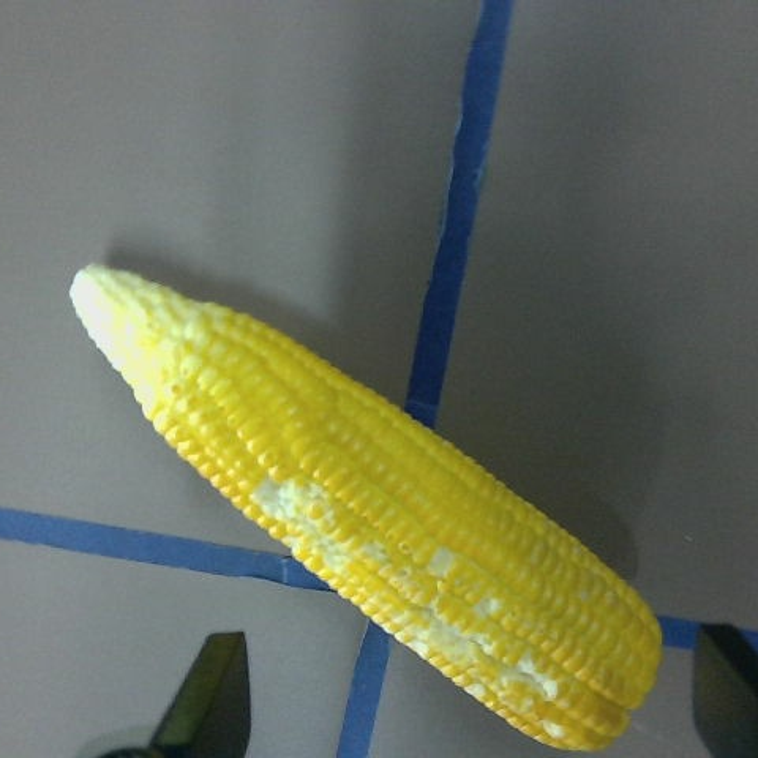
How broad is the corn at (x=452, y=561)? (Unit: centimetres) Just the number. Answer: 4.6
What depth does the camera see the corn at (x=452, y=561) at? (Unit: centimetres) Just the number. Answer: 18.1
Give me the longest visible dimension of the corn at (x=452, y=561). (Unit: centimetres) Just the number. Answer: 18.3
